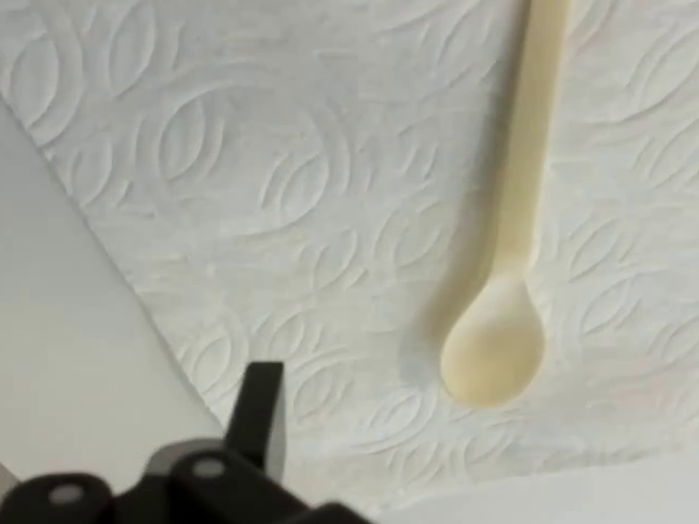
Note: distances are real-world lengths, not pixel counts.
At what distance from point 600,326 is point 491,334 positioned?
3.9cm

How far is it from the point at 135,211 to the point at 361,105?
2.72 inches

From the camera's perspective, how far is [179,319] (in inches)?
9.67

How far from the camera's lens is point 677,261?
24.8 centimetres

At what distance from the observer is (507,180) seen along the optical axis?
0.727 feet

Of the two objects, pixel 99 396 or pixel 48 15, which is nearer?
pixel 48 15

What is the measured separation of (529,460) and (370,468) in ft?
0.205

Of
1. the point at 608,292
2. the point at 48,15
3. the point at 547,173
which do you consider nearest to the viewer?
the point at 48,15

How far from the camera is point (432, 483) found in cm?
31.0

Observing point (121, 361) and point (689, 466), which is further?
point (689, 466)

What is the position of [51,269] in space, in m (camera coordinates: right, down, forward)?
(-0.086, 0.002, 0.229)

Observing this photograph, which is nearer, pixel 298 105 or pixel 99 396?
pixel 298 105

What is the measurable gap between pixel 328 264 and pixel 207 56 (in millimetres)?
72

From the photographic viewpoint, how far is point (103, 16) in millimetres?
186

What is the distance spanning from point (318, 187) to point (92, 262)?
70 millimetres

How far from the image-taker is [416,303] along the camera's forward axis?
249 mm

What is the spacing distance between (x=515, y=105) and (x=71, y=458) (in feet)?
0.645

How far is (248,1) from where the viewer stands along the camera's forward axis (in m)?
0.187

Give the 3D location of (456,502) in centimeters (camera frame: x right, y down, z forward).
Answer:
(4.5, 10.0, 32.3)

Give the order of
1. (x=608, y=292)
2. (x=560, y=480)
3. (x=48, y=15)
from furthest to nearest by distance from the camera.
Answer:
1. (x=560, y=480)
2. (x=608, y=292)
3. (x=48, y=15)

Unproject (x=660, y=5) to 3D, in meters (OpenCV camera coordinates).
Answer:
(0.075, -0.062, 0.197)

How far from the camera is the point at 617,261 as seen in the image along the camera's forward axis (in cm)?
24.6

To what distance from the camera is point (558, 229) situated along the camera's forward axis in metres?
0.237
